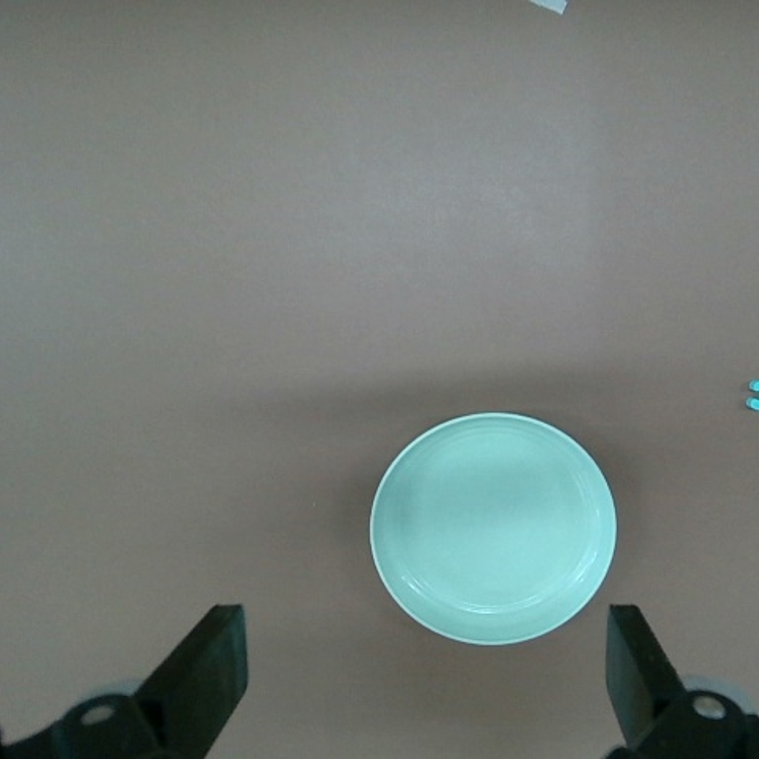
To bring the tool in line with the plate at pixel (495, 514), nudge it right.
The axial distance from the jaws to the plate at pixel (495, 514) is 341 millimetres.
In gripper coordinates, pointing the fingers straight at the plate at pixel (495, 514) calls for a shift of 34 millimetres right and 75 millimetres down.
